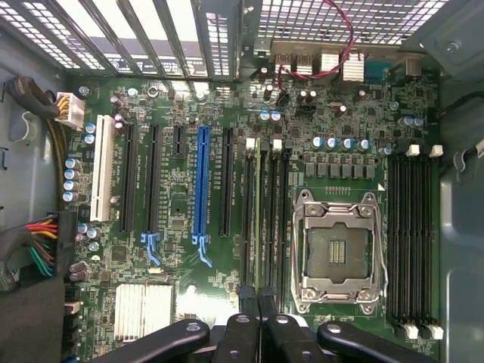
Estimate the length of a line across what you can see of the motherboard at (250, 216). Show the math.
Real size ~ 31.0 cm
Endpoints: (79, 218), (438, 215)
Size in the image = sqrt((438 - 79)**2 + (218 - 215)**2) = 359 px
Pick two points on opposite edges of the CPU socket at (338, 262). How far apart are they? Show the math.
Real size ~ 8.4 cm
Endpoints: (338, 303), (340, 203)
Size in the image = sqrt((340 - 338)**2 + (303 - 203)**2) = 100 px
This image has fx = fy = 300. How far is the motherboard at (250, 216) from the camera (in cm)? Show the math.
Distance = focal length * real size / size in the image = 300 * 31.0 / 359 = 25.9 cm
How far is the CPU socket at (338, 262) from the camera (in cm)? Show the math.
Distance = focal length * real size / size in the image = 300 * 8.4 / 100 = 25.2 cm
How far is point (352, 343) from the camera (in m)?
0.09
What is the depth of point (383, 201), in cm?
26.0
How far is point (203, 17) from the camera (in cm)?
17.1
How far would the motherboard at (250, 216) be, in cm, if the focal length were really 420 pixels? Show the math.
Distance = focal length * real size / size in the image = 420 * 31.0 / 359 = 36.3 cm
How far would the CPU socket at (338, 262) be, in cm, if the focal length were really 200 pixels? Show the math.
Distance = focal length * real size / size in the image = 200 * 8.4 / 100 = 16.8 cm
